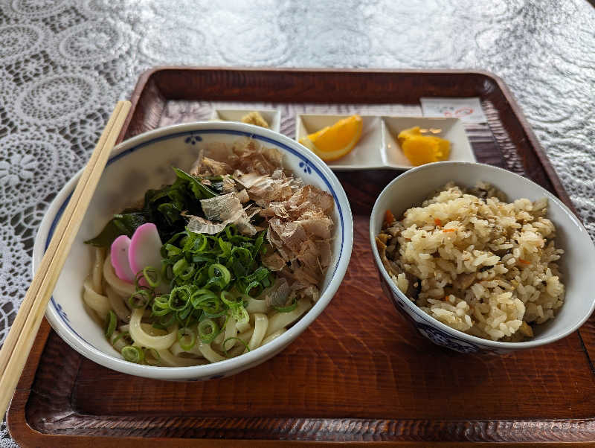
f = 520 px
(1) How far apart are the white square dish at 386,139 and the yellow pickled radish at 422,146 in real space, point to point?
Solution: 0.032 meters
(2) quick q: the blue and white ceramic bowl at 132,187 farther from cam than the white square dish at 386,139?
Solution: No
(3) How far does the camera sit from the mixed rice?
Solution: 0.291 meters
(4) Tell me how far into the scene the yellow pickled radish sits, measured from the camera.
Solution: 0.409 meters
